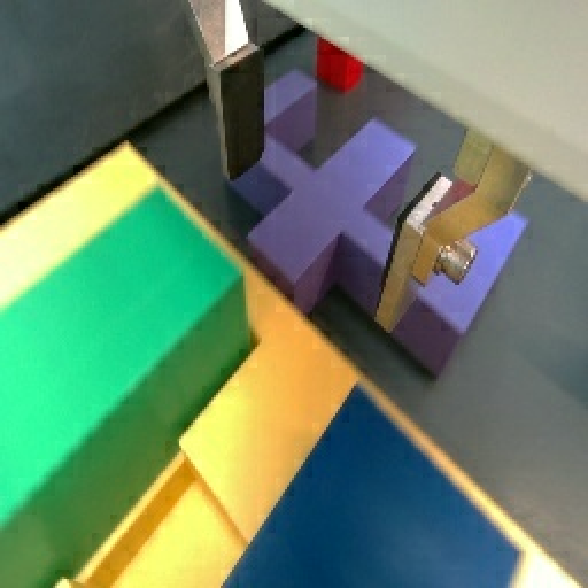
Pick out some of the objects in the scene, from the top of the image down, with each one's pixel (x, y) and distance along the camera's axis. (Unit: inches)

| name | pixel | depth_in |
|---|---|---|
| red block | [336, 67] | 10.8 |
| purple plastic block | [322, 228] | 6.7 |
| green block | [106, 359] | 3.1 |
| blue block | [366, 508] | 2.6 |

